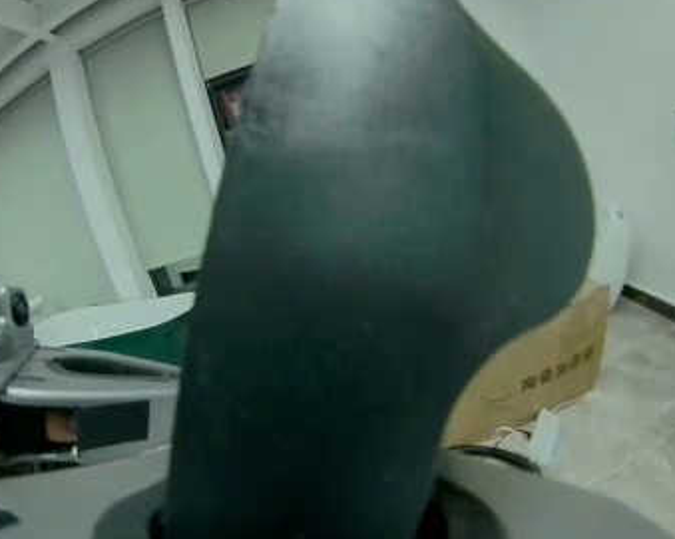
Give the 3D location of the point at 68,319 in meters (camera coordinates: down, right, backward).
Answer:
(0.349, -1.899, -1.639)

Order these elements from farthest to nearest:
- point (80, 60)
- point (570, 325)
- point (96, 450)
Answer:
1. point (80, 60)
2. point (570, 325)
3. point (96, 450)

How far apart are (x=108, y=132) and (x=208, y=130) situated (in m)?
0.869

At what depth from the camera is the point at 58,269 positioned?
1.894 m

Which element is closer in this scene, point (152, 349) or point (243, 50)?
point (152, 349)

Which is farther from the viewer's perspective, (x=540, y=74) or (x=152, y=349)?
(x=540, y=74)

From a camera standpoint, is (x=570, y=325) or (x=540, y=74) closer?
(x=570, y=325)

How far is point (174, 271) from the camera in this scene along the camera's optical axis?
2302 millimetres

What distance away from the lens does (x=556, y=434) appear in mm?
867

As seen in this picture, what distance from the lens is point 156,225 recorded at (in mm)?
1934

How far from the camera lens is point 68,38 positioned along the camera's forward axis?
1.369m

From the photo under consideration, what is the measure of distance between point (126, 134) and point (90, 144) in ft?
0.892

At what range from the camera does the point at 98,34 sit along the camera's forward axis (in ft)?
4.786

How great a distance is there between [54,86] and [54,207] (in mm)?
947

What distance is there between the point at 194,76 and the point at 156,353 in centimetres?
168.7

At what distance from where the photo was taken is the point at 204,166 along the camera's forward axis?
1.839 m

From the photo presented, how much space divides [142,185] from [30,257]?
134.0 cm

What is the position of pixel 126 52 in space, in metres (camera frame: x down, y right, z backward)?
(-1.580, -1.467, -1.574)

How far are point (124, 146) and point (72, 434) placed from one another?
94.42 inches

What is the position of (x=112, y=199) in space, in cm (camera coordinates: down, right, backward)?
(-51.9, -161.3, -180.1)

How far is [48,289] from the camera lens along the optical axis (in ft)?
6.315

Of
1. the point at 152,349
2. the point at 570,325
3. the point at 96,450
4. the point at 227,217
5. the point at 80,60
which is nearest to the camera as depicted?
the point at 227,217

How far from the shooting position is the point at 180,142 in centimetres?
178.8
